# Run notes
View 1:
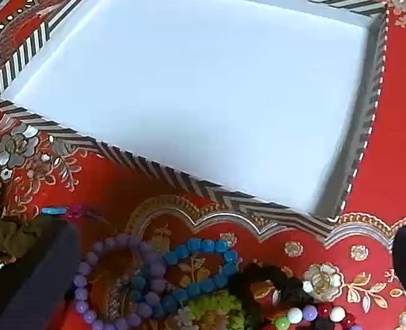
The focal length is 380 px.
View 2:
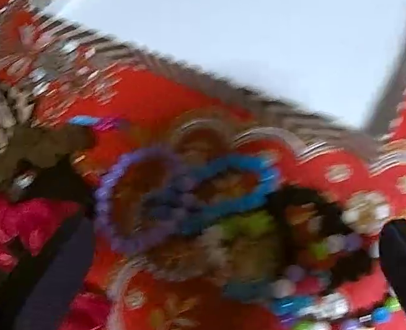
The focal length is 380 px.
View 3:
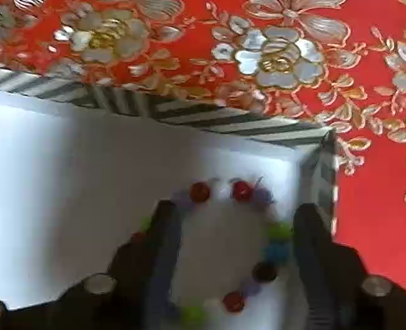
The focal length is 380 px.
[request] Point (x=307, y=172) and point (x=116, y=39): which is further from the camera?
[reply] point (x=116, y=39)
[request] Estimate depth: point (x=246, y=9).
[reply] around 0.225 m
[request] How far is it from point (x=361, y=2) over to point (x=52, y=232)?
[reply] around 0.235 m
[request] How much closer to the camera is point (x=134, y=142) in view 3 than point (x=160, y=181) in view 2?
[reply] 0.051 m
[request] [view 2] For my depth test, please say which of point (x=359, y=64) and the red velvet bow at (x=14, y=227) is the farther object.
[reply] point (x=359, y=64)
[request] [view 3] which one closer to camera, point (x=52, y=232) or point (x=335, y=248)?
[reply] point (x=335, y=248)
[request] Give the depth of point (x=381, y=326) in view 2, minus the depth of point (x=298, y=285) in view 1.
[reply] -0.048 m
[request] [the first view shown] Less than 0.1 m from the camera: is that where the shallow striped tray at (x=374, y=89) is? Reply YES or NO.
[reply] NO
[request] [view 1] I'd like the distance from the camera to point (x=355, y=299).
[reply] around 0.223 m
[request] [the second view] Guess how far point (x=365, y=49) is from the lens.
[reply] around 0.247 m
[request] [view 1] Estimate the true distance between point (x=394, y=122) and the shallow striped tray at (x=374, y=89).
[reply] around 0.038 m
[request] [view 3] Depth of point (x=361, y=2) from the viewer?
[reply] around 0.224 m
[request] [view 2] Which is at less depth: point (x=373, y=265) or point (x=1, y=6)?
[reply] point (x=373, y=265)
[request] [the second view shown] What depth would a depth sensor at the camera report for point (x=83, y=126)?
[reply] around 0.274 m
